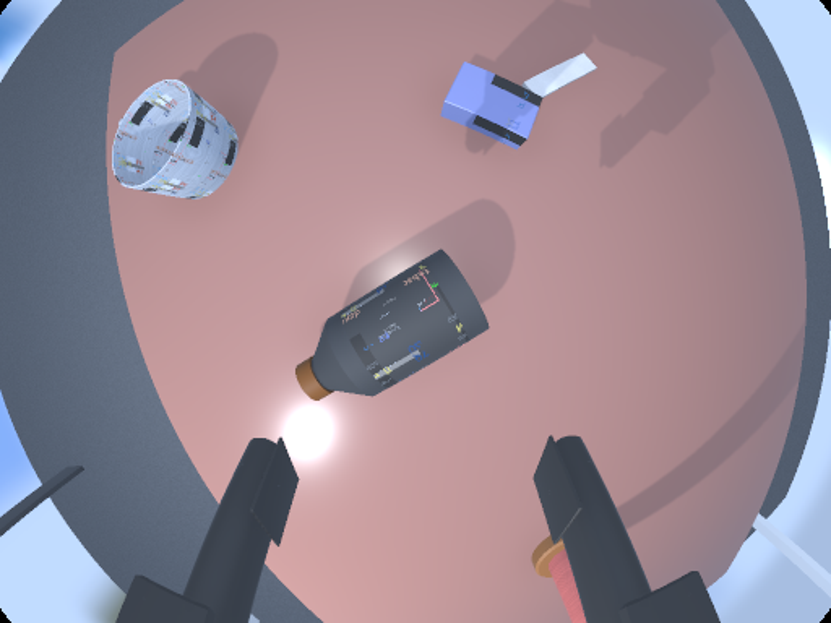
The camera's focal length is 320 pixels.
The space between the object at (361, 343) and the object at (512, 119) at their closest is 10 cm.
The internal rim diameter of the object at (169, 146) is 8 cm.
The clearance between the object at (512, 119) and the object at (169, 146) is 17 cm.
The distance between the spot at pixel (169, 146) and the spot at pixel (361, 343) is 26 cm.
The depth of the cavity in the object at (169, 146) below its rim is 7 cm.
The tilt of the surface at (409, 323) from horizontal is 8 deg.
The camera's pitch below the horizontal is 81 deg.
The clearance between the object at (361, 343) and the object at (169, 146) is 15 cm.
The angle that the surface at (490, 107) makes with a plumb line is 90 deg.
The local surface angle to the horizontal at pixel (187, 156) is 89 deg.
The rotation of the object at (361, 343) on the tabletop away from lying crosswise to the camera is 31 deg.
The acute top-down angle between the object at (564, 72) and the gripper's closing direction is 38 deg.
